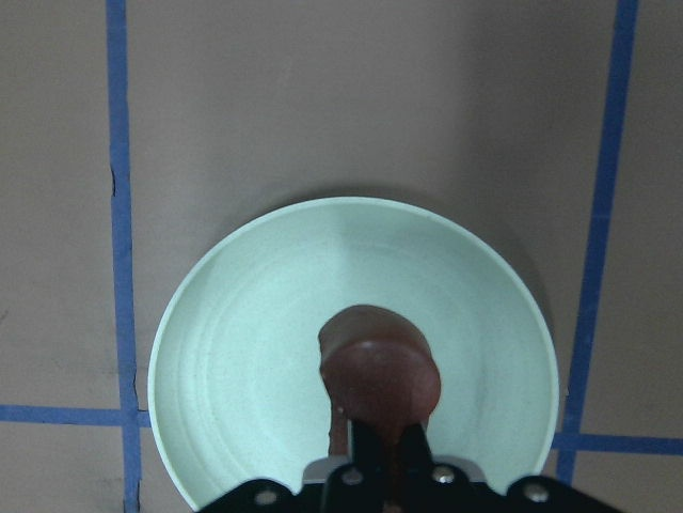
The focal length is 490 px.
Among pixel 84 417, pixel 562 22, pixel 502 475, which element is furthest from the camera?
pixel 84 417

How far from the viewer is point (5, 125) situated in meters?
0.250

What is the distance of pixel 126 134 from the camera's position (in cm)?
24.9

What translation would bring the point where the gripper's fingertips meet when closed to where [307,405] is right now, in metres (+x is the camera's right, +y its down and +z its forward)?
(-0.032, 0.022, 0.105)

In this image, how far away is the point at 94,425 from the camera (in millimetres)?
277

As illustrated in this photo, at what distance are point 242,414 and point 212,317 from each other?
2.24 inches

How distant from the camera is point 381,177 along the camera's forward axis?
24.8 centimetres

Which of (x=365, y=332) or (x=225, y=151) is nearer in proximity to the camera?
(x=365, y=332)

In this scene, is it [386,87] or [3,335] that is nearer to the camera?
[386,87]

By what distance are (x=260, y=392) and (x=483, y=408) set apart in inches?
4.69

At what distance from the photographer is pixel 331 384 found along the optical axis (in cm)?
14.7

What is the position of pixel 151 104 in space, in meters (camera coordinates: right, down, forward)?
(-0.097, -0.075, 0.246)

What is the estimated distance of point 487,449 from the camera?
26.1cm

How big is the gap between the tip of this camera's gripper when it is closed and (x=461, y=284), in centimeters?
10.9

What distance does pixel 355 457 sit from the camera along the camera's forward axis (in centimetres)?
12.5

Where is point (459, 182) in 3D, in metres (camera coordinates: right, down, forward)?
(0.057, -0.037, 0.247)

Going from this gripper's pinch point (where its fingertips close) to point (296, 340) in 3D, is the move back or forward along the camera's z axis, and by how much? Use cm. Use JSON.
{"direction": "forward", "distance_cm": 9.9}

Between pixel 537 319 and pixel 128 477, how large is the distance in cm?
24.0

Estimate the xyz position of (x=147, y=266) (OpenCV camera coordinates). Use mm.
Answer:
(-104, 6, 260)

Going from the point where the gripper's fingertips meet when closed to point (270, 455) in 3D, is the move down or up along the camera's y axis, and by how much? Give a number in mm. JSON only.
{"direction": "down", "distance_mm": 52}

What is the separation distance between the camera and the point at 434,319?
25.6cm

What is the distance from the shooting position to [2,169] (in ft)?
0.833

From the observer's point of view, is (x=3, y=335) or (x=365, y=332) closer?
(x=365, y=332)

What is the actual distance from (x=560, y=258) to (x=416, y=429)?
15.1cm

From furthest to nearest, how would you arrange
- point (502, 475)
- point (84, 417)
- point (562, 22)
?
point (84, 417)
point (502, 475)
point (562, 22)

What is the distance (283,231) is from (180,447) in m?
0.125

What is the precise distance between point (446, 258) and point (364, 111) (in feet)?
0.271
